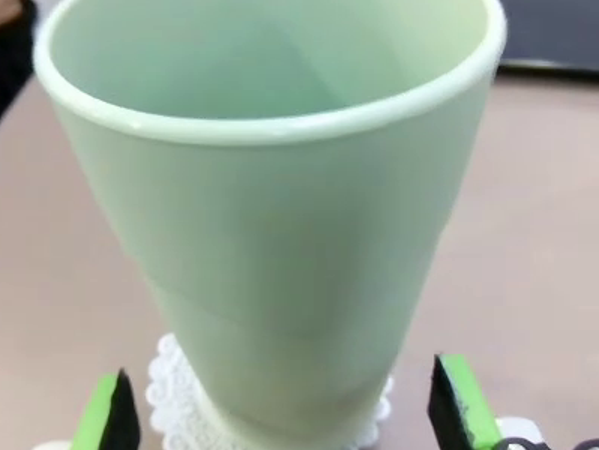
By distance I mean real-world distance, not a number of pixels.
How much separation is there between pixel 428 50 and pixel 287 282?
6.7cm

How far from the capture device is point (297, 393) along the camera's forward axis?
0.440 feet

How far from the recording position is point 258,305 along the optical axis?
0.323 ft

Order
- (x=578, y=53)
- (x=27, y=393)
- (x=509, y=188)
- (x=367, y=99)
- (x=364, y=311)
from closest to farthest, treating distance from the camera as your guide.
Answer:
1. (x=364, y=311)
2. (x=367, y=99)
3. (x=27, y=393)
4. (x=509, y=188)
5. (x=578, y=53)

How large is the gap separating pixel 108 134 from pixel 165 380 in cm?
16.4

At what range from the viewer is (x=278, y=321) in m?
0.103

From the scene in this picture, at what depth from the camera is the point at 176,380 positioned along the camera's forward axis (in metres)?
0.213

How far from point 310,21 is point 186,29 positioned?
0.106 ft

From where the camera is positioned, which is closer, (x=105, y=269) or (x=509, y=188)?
(x=105, y=269)

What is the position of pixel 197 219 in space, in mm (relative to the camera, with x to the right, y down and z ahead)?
(-15, -1, 80)

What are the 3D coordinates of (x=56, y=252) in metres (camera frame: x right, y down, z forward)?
(-0.123, 0.015, 0.260)

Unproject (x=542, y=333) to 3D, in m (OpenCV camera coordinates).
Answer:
(0.108, 0.048, 0.223)

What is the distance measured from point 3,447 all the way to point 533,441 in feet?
0.646

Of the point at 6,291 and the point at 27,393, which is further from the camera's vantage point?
the point at 6,291

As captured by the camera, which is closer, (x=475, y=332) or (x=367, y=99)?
(x=367, y=99)

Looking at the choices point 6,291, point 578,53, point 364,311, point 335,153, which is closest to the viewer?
point 335,153

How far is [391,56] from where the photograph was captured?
5.24 inches

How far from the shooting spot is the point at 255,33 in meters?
0.139

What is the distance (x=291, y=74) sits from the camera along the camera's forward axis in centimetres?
14.8

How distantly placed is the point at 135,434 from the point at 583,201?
25.5 cm

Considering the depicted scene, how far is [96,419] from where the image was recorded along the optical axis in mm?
107

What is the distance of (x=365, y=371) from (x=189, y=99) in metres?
0.085

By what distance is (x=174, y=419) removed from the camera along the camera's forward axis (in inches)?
7.95
